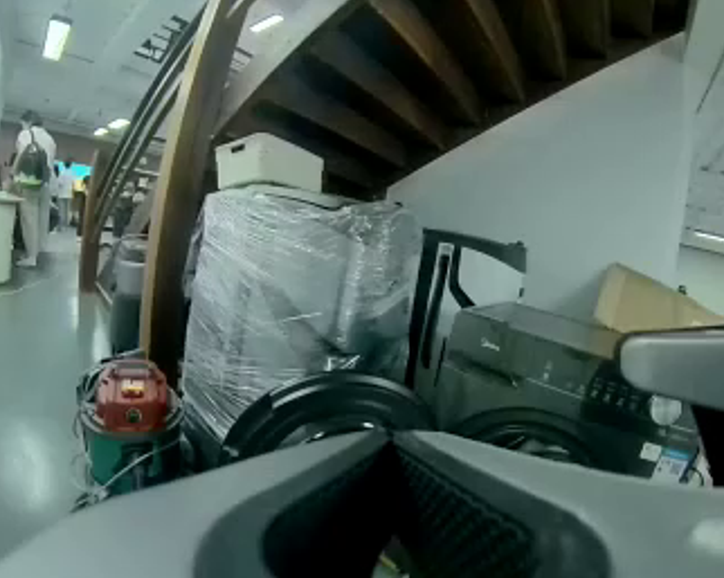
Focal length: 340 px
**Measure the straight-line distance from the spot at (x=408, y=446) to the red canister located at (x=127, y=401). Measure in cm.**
Approximately 104.1 cm

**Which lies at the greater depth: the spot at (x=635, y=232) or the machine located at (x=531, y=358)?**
The spot at (x=635, y=232)

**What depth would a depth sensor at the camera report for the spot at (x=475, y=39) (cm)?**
Approximately 116.5 cm

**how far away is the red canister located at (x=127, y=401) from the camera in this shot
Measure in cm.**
Approximately 84.4 cm

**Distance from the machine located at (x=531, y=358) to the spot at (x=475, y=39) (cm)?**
Approximately 131.1 cm

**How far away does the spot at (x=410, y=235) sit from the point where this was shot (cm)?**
Approximately 100.8 cm

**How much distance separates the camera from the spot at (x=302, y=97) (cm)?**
Approximately 133.1 cm

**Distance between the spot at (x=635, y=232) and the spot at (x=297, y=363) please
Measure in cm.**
Approximately 167.4 cm

